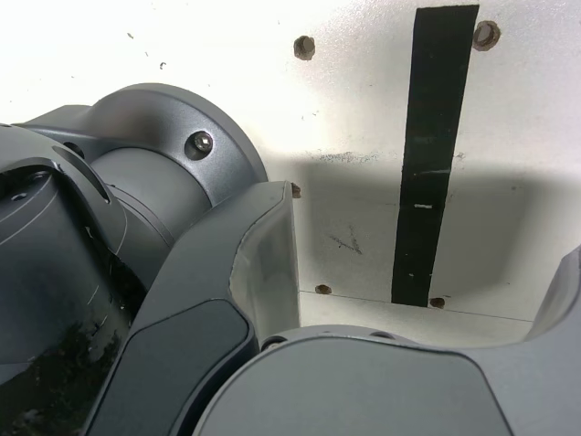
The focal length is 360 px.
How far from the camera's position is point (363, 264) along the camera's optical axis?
197 mm

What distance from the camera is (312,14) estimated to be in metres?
0.131

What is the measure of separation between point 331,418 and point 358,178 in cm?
12.8

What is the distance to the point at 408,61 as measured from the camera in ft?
0.435

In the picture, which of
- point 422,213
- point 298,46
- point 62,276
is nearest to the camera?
point 62,276

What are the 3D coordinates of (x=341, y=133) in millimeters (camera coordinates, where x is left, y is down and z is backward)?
(-22, -37, -156)

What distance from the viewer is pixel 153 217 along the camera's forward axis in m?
0.134

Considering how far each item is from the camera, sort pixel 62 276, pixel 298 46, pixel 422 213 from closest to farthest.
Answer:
1. pixel 62 276
2. pixel 298 46
3. pixel 422 213

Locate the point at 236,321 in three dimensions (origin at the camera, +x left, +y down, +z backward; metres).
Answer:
(0.011, 0.020, -0.070)

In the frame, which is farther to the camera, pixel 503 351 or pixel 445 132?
pixel 445 132

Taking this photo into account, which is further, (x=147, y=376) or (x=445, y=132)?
(x=445, y=132)

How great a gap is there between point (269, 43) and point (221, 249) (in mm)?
94

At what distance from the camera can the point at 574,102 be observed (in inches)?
5.01

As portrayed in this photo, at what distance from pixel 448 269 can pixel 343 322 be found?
0.253 ft

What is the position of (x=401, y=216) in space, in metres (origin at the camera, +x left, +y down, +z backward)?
(-0.054, -0.001, -0.173)

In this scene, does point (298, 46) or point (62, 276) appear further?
point (298, 46)

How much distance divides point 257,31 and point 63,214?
0.098 meters

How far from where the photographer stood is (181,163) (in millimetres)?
157

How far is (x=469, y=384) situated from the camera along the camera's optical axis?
5.2cm

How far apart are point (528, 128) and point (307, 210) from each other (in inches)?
3.95

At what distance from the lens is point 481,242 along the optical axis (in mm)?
170

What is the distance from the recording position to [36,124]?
16.2 cm

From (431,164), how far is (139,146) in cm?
12.7
